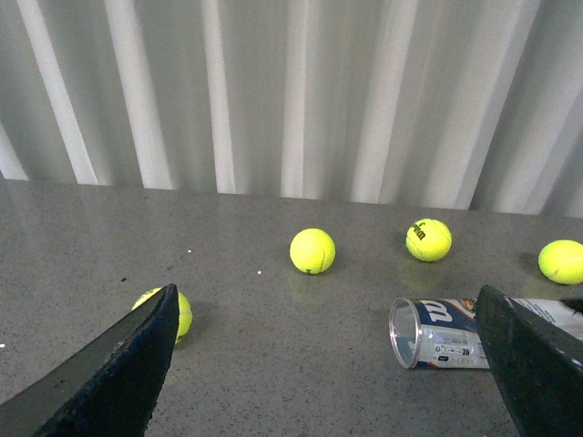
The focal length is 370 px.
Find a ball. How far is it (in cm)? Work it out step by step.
Position in the image: (312, 249)
Edge pixels: (290, 251), (335, 251)
Apparent size = 335 - 290 = 45 px
Actual size: about 6.7 cm
Distance from the camera = focal length * actual size / apparent size = 370 * 6.7 / 45 = 55.1 cm
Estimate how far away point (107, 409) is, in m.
0.07
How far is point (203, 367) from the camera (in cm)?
40.4
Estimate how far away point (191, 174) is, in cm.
78.0
